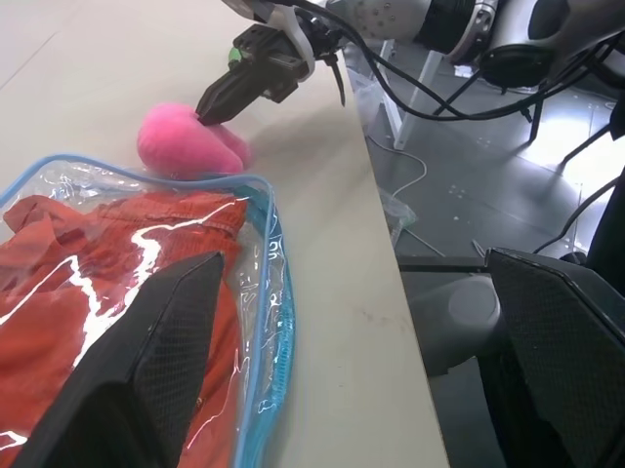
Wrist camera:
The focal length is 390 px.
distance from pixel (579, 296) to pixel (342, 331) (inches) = 8
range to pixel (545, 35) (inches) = 12
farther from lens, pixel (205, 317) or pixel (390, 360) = pixel (390, 360)
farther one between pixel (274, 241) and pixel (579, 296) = pixel (274, 241)
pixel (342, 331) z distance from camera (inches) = 10
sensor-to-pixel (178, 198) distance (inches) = 11
